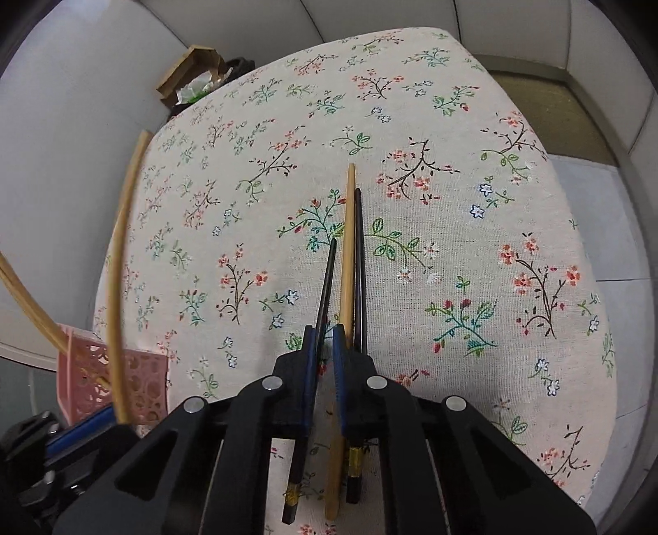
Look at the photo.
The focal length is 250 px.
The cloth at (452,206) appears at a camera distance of 135 mm.
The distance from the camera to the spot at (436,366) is 116 mm.
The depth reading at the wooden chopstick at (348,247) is 151 mm.
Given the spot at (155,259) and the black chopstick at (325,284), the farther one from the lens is the spot at (155,259).
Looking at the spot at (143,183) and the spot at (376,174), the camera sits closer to the spot at (376,174).
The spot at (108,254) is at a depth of 297 mm.
